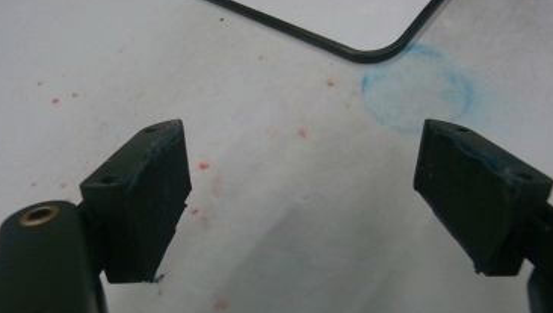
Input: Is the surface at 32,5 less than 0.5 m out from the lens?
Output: yes
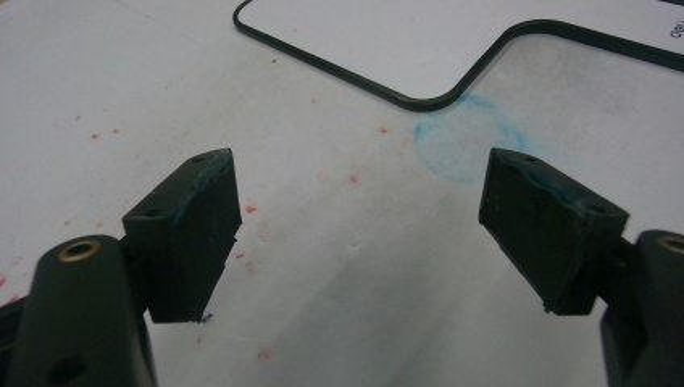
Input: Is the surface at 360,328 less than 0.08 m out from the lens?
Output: no
